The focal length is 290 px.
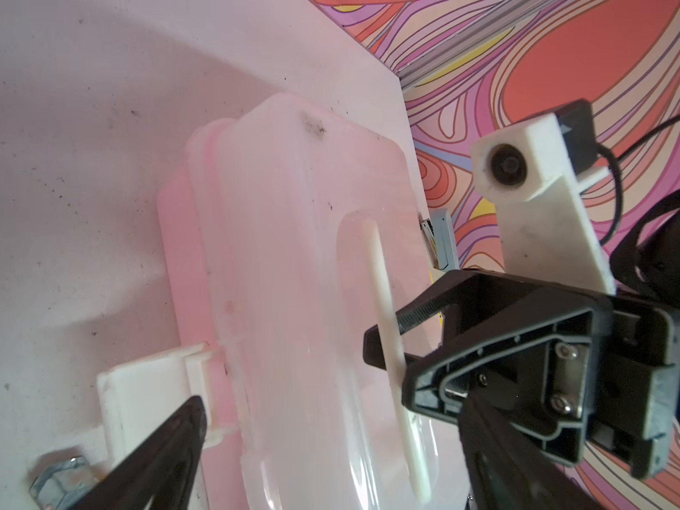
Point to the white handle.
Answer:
(380, 283)

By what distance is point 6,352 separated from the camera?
0.129 m

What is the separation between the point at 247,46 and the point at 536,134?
0.943ft

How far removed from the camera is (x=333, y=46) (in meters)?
0.431

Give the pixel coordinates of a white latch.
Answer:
[150,388]

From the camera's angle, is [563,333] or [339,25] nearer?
[563,333]

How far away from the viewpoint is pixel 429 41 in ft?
1.995

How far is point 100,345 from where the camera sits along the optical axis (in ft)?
0.514

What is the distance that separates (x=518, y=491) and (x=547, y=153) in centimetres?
11.8

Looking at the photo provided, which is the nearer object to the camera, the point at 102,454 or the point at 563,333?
the point at 563,333

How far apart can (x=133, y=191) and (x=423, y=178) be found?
641mm

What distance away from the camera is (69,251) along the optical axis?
0.502ft

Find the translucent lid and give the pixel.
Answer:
[296, 221]

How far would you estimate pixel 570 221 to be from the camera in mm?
134

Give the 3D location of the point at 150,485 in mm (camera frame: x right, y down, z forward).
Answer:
(-44, 50, 66)

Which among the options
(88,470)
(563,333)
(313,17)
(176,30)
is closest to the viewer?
(563,333)

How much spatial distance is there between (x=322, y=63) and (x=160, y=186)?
306 mm

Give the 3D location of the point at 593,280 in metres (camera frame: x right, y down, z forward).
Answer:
(0.119, 0.011, 0.138)

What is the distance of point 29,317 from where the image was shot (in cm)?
13.7

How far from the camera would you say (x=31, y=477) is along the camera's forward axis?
0.426ft
